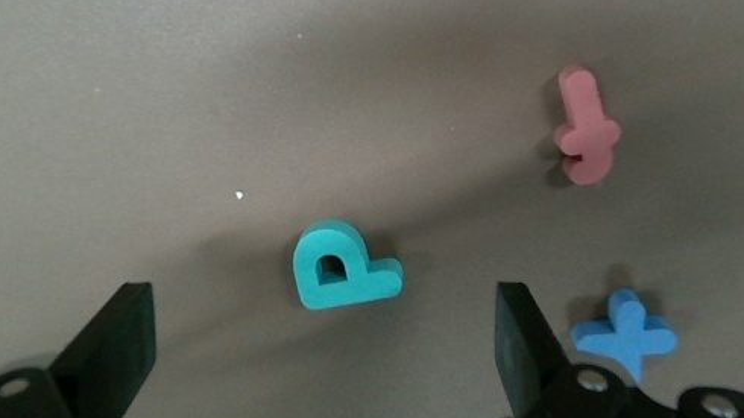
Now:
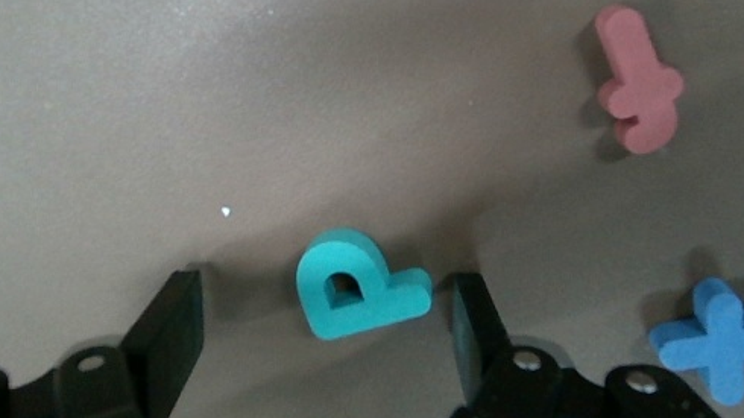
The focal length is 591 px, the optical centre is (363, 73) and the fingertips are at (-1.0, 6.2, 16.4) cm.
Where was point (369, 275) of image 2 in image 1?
[353, 260]
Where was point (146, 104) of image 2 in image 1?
[183, 97]
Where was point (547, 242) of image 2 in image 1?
[500, 248]
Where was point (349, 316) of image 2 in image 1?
[334, 292]
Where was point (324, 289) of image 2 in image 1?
[315, 268]
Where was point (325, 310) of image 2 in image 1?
[314, 285]
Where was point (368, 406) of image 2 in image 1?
[337, 369]
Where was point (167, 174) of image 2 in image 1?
[193, 159]
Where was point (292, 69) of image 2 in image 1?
[310, 84]
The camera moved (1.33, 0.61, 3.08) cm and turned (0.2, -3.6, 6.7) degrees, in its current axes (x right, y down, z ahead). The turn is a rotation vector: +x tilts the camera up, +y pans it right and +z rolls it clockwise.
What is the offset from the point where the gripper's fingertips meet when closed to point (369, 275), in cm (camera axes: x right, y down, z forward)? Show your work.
Same point in image 1: (353, 260)
Lens distortion: small
With the camera's turn undone = (353, 260) rotated by (-0.2, 3.6, -6.7) degrees = (412, 260)
Disparity in x = 412 - 369 = 43 px
Pixels from centre = 412 - 363 = 49 px
Depth = (focal length × move right - pixels from centre × move ahead) / disparity = (591 × 1.33 - 49 × 3.08) / 43 = (786.03 - 150.92) / 43 = 635.11 / 43 = 14.8 cm
Right of the camera = (x - centre x) × depth / focal length = (369 - 363) × 14.8 / 591 = 0.2 cm
Down from the camera = (y - centre y) × depth / focal length = (275 - 73) × 14.8 / 591 = 5.1 cm
Offset = (right, down, depth) - fingertips = (0.2, 5.1, 14.8) - (-1.0, 6.2, 16.4) = (1.2, -1.1, -1.6) cm
Between the fingers? maybe
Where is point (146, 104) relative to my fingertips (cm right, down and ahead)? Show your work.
Same point in image 1: (183, 97)
Lens distortion: small
With the camera's turn undone = (183, 97) rotated by (-0.2, 3.6, -6.7) degrees = (227, 117)
Disparity in x = 227 - 146 = 81 px
Pixels from centre = 227 - 363 = -136 px
Depth = (focal length × move right - pixels from centre × move ahead) / disparity = (591 × 1.33 - (-136) × 3.08) / 81 = (786.03 - (-418.88)) / 81 = 1204.91 / 81 = 14.9 cm
Right of the camera = (x - centre x) × depth / focal length = (146 - 363) × 14.9 / 591 = -5.5 cm
Down from the camera = (y - centre y) × depth / focal length = (104 - 73) × 14.9 / 591 = 0.8 cm
Offset = (right, down, depth) - fingertips = (-5.5, 0.8, 14.9) - (-1.0, 6.2, 16.4) = (-4.5, -5.4, -1.5) cm
Between the fingers? no
